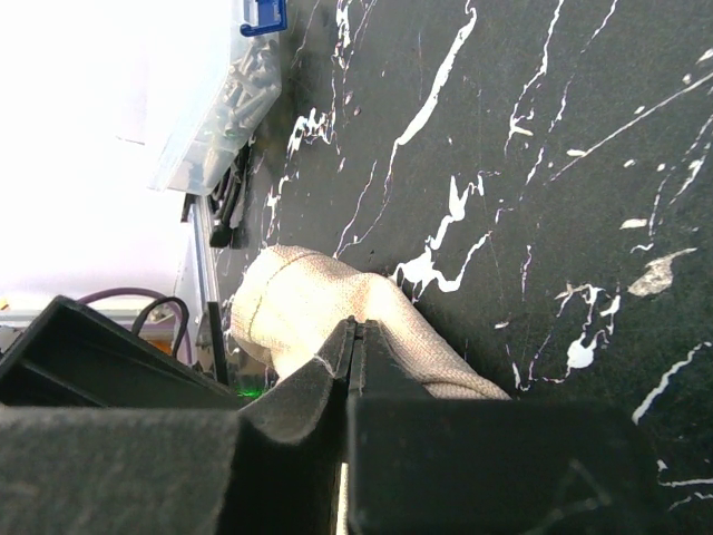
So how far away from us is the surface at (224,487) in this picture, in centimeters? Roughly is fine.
3 centimeters
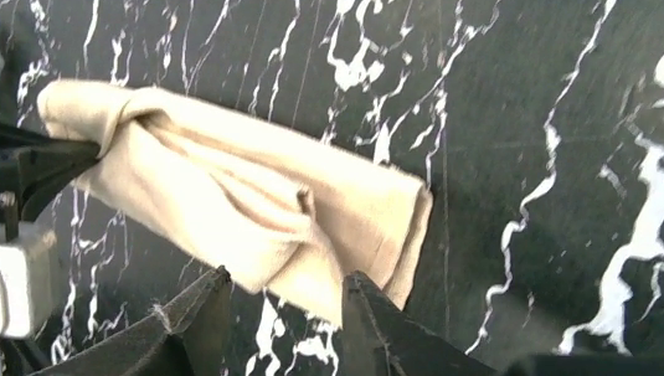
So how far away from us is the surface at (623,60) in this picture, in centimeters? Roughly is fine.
17 centimeters
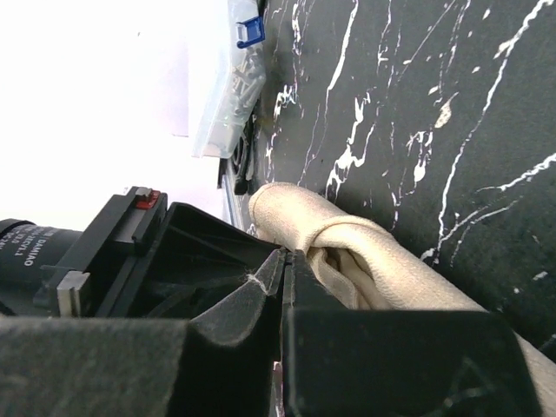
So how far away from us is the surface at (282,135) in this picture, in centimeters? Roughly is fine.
31 centimeters
